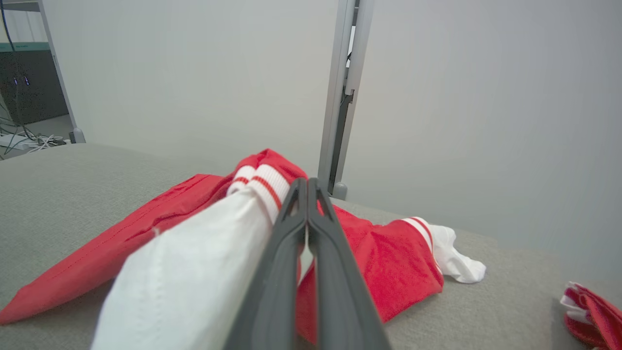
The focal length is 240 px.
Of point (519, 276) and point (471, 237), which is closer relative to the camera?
point (519, 276)

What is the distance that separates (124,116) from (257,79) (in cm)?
56.2

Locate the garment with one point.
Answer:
[388, 262]

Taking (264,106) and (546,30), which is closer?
(546,30)

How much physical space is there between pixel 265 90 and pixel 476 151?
0.556 m

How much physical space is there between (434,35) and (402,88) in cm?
12.3

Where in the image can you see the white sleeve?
(194, 272)

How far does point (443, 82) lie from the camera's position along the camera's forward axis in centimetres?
53.5

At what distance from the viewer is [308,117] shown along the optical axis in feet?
2.146

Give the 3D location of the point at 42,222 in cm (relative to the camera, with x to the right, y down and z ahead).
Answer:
(-33.0, 6.2, 27.9)

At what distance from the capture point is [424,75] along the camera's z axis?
541mm

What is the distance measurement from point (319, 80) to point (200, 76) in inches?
13.91

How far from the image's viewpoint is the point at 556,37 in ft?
1.445

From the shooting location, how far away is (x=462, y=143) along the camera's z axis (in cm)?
56.9

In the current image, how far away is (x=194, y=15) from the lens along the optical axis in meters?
0.624

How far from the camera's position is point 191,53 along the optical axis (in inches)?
26.37

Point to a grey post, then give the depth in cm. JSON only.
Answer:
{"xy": [335, 96], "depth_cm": 61.1}

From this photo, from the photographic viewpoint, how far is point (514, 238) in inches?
23.97

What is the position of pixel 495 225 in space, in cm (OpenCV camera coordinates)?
(49.0, 13.8, 61.5)

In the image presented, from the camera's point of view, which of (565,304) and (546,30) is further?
(546,30)
